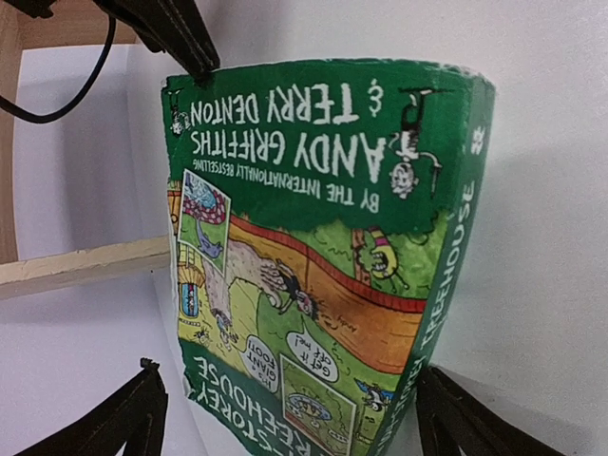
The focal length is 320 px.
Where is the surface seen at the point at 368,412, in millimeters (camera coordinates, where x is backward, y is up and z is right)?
(-90, -61, 23)

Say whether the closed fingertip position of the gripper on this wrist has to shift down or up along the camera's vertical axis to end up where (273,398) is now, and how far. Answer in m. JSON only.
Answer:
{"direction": "down", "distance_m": 0.023}

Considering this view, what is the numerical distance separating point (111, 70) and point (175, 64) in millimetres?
438

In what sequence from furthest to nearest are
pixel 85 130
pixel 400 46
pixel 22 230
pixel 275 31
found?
pixel 85 130
pixel 22 230
pixel 275 31
pixel 400 46

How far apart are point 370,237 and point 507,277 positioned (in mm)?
38

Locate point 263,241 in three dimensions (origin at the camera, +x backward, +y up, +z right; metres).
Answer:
(-0.113, -0.007, -0.011)

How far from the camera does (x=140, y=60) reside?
1.292ft

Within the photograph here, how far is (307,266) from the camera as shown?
0.099 m

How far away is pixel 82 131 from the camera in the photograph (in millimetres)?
506

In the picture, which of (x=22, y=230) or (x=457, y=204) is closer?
(x=457, y=204)

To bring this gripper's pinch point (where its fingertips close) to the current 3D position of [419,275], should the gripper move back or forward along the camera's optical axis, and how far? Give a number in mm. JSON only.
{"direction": "back", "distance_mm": 21}

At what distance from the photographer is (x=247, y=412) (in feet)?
0.474

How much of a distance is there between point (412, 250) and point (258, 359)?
8.7 centimetres

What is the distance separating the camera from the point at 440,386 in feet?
0.258

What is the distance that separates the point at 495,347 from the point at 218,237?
111 mm

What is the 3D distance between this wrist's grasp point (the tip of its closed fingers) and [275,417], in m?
0.050

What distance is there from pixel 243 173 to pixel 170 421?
58.1cm

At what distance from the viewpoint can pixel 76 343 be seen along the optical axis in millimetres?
440

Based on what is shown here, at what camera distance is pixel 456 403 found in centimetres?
6.9

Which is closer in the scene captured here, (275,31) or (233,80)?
(233,80)

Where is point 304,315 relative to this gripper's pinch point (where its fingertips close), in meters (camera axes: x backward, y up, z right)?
(-0.010, 0.022, 0.003)

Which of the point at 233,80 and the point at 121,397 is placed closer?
the point at 121,397

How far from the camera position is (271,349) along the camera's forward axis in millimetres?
120

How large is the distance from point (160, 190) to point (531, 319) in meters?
0.364

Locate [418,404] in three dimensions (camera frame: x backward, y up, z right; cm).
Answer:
(-9.3, -6.2, 4.2)

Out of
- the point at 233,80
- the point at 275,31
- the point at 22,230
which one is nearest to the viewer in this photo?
the point at 233,80

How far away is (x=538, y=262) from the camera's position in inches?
2.47
